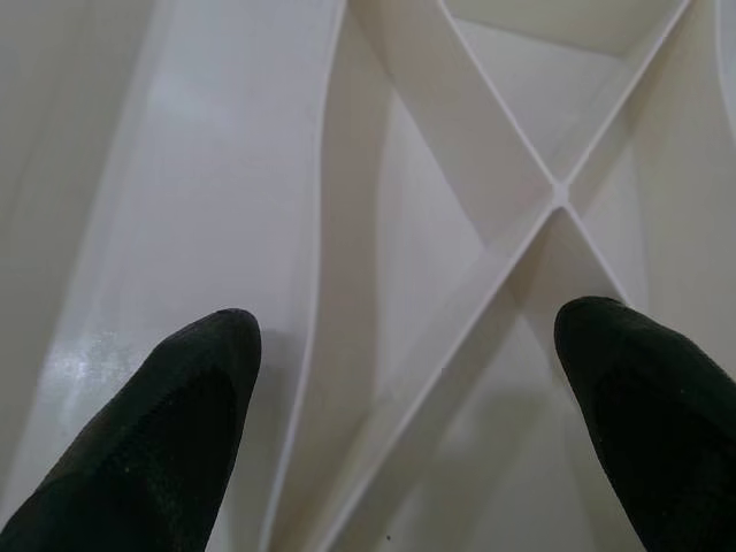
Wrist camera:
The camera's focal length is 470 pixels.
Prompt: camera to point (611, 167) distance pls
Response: Roughly 0.141 metres from the viewpoint.

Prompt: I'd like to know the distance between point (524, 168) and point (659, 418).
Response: Estimated: 0.063 metres.

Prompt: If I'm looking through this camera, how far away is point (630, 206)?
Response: Roughly 0.143 metres from the viewpoint.

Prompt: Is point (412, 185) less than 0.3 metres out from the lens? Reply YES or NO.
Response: YES

